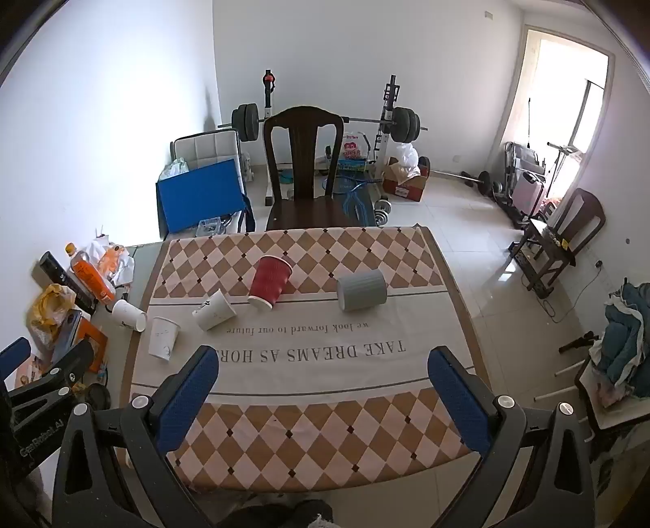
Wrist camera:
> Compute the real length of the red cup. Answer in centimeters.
roughly 13.0cm
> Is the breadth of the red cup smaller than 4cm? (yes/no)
no
